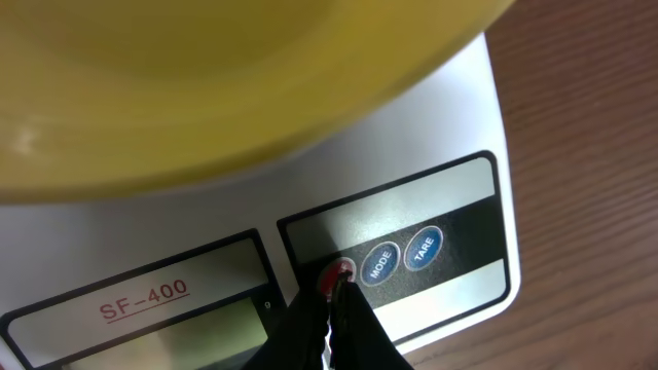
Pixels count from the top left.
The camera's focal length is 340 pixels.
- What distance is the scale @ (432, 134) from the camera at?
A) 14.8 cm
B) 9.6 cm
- B
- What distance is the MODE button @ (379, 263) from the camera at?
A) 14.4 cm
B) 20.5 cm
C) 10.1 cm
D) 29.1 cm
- C
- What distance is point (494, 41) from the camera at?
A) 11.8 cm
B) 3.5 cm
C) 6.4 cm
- A
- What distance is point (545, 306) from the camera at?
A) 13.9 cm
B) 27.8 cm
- A
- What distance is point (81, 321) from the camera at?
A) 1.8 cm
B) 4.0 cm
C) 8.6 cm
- C
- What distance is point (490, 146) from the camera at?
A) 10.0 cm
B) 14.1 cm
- A
